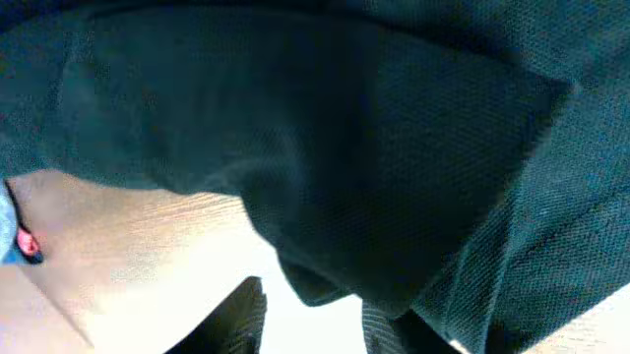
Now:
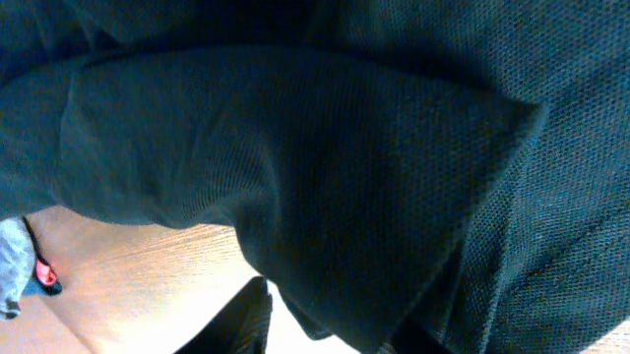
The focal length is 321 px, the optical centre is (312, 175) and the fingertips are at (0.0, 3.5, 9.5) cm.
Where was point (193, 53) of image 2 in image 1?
[208, 8]
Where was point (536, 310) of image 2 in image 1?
[535, 282]
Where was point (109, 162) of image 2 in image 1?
[112, 123]
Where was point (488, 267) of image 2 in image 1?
[496, 240]
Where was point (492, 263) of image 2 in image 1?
[499, 235]
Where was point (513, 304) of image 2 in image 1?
[512, 276]
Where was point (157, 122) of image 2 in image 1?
[165, 79]
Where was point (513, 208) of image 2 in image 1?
[522, 184]
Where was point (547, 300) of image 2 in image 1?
[546, 272]
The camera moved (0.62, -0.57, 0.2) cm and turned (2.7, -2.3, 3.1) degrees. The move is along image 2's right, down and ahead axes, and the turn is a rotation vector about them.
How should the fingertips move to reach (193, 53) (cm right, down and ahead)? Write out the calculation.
In image 1: (208, 8)
Lens distortion: small
Without the rotation = (208, 8) rotated by (-2.7, 2.3, -3.1) degrees = (216, 34)
Disparity in x = 216 − 193 = 23 px
Pixels from centre = 216 − 312 = -96 px
Depth = (focal length × move right − pixels from centre × move ahead) ÷ disparity = (321 × 0.62 − (-96) × 0.2) ÷ 23 = (199.02 − (-19.2)) ÷ 23 = 218.22 ÷ 23 = 9.5 cm
Right of the camera = (x − centre x) × depth ÷ focal length = (193 − 312) × 9.5 ÷ 321 = -3.5 cm
Down from the camera = (y − centre y) × depth ÷ focal length = (53 − 175) × 9.5 ÷ 321 = -3.6 cm
Offset = (right, down, depth) − fingertips = (-3.5, -3.6, 9.5) − (0.0, 3.5, 9.5) = (-3.5, -7.1, 0.0) cm
If I closed now, would that point be between the fingertips? no
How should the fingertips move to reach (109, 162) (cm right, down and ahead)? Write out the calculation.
In image 1: (112, 123)
Lens distortion: small
Without the rotation = (112, 123) rotated by (-2.7, 2.3, -3.1) degrees = (128, 150)
Disparity in x = 128 − 109 = 19 px
Pixels from centre = 128 − 312 = -184 px
Depth = (focal length × move right − pixels from centre × move ahead) ÷ disparity = (321 × 0.62 − (-184) × 0.2) ÷ 19 = (199.02 − (-36.8)) ÷ 19 = 235.82 ÷ 19 = 12.4 cm
Right of the camera = (x − centre x) × depth ÷ focal length = (109 − 312) × 12.4 ÷ 321 = -7.8 cm
Down from the camera = (y − centre y) × depth ÷ focal length = (162 − 175) × 12.4 ÷ 321 = -0.5 cm
Offset = (right, down, depth) − fingertips = (-7.8, -0.5, 12.4) − (0.0, 3.5, 9.5) = (-7.8, -4.0, 2.9) cm
If I closed now, would that point be between the fingertips? no
